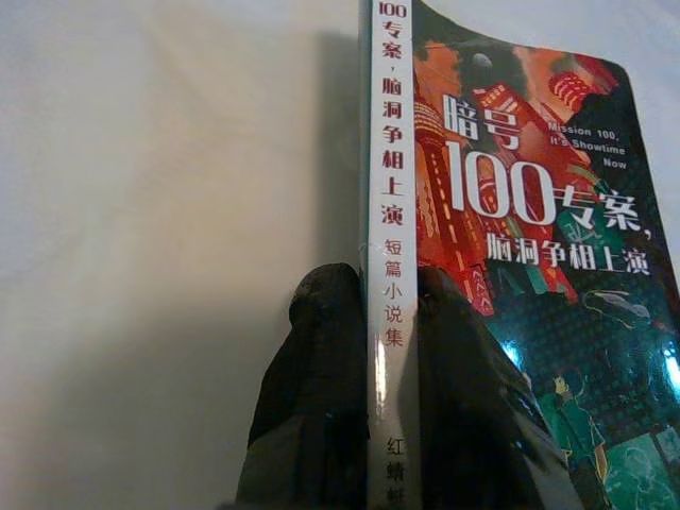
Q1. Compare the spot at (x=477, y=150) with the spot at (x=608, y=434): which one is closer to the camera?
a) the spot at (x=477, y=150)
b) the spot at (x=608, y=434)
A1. b) the spot at (x=608, y=434)

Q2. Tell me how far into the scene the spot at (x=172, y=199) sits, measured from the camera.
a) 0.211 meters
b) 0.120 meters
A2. b) 0.120 meters

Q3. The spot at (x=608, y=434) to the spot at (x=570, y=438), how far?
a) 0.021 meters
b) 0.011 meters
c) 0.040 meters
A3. b) 0.011 meters

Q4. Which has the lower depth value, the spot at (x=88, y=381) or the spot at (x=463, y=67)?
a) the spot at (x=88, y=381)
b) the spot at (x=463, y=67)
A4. a) the spot at (x=88, y=381)

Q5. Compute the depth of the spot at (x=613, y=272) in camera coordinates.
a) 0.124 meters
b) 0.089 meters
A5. a) 0.124 meters

